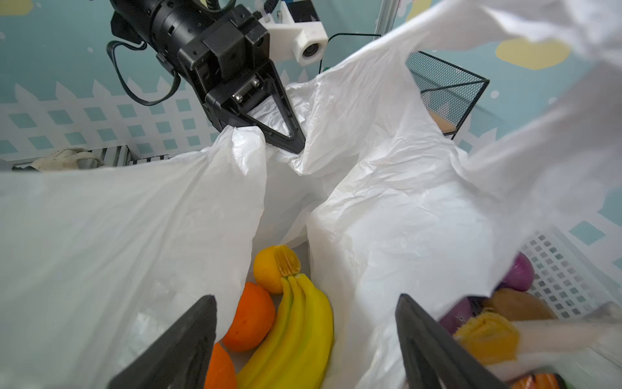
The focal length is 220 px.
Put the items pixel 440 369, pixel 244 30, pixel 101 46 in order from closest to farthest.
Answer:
pixel 440 369
pixel 244 30
pixel 101 46

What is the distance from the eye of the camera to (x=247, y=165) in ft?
0.540

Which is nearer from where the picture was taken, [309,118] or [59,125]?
[309,118]

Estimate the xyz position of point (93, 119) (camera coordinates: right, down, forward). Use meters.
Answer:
(-0.486, -0.142, 0.498)

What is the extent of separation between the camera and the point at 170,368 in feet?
0.216

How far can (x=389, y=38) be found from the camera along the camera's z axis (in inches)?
5.59

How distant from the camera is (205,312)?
0.281ft

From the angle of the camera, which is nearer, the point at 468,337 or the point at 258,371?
the point at 468,337

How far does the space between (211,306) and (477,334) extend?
0.532 ft

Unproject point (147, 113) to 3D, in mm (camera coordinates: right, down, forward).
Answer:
(-390, -166, 536)

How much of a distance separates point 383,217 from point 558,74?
1.419ft

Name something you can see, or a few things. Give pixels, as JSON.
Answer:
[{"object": "yellow-orange fruit", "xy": [274, 269]}]

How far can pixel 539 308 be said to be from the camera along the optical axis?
0.991 ft

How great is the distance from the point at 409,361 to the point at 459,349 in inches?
1.07

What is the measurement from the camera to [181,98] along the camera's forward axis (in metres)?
0.545

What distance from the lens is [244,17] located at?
0.167 metres

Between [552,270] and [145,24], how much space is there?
23.11 inches

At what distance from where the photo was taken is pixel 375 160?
21.3cm
